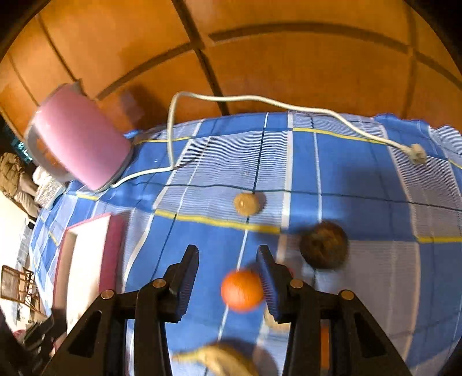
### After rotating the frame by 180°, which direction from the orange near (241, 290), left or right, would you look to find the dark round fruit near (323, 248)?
Left

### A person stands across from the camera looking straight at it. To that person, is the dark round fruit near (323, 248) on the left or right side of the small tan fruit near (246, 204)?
Left

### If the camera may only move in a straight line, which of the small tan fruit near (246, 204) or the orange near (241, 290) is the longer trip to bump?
The small tan fruit

